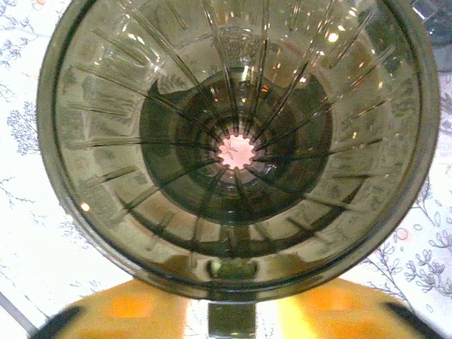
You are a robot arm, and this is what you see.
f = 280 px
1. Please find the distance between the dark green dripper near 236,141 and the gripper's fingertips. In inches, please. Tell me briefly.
approx 5 inches
